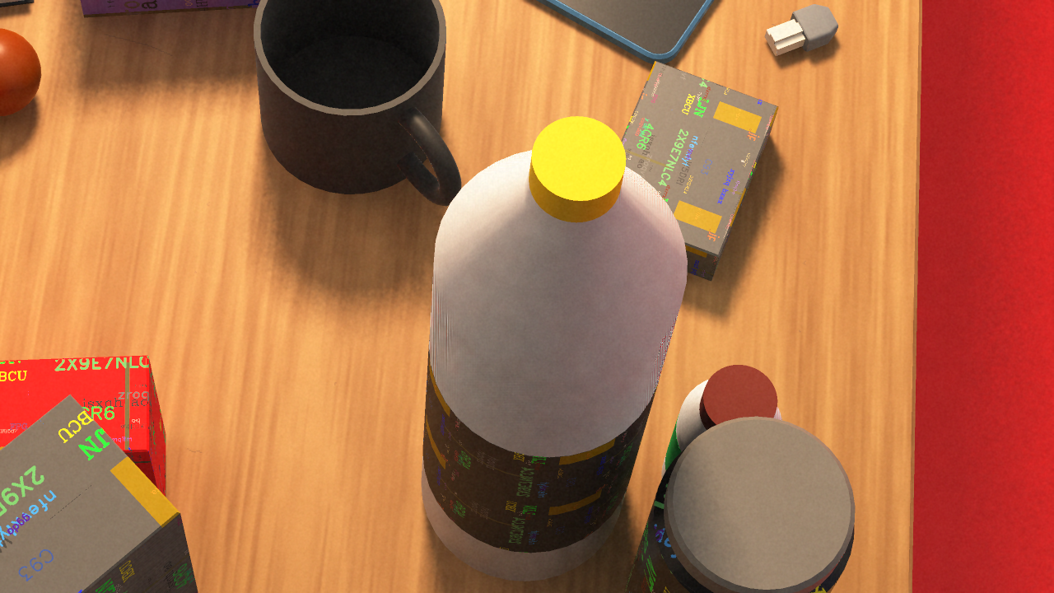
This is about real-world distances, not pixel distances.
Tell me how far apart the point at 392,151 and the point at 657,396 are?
160 mm

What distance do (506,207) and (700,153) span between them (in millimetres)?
306

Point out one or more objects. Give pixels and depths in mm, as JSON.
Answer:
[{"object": "mug", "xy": [355, 76], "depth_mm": 1125}, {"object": "plug", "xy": [803, 30], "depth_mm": 1140}]

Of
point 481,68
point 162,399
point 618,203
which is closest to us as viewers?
point 618,203

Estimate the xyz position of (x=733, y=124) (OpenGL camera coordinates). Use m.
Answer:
(0.093, 0.078, -1.100)

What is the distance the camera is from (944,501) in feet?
5.639

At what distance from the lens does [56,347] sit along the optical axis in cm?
106.7

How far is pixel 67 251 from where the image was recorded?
1.085m

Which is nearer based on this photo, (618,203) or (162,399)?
(618,203)

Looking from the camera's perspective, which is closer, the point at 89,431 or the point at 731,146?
the point at 89,431

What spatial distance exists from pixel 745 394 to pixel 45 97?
0.363m

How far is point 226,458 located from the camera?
1051 mm

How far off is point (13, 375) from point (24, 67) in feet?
0.595

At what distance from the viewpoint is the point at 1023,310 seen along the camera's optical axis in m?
1.782

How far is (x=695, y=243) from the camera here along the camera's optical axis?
42.32 inches

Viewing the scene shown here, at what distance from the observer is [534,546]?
0.992 meters

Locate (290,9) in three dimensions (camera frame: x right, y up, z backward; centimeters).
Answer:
(-10.6, 12.8, -108.8)

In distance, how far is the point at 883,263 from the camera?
1.107 metres
